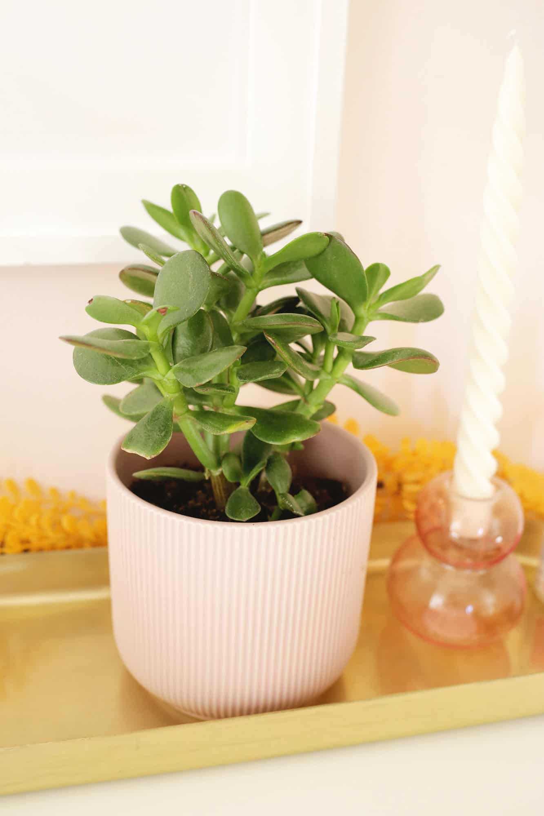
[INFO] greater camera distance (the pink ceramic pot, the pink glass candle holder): the pink glass candle holder
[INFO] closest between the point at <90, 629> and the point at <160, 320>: the point at <160, 320>
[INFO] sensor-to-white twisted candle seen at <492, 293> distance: 58.8 centimeters
